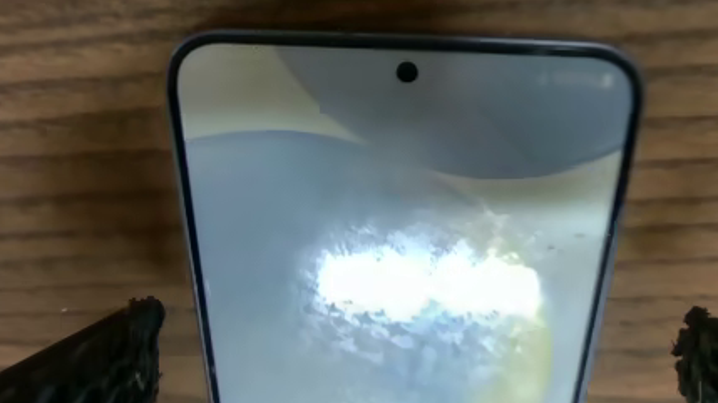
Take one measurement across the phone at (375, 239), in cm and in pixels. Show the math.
Physical size ≈ 7.5 cm
Opposite edges: (188, 239), (613, 239)
Size in the image = 613 - 188 = 425 px
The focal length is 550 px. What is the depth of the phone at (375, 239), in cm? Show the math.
Distance = focal length · physical size / size in the image = 550 · 7.5 / 425 = 9.7 cm
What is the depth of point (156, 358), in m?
0.10
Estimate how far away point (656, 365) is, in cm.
12.0
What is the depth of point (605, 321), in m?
0.11
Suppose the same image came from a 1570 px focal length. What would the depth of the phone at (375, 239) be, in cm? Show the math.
Distance = focal length · physical size / size in the image = 1570 · 7.5 / 425 = 27.7 cm
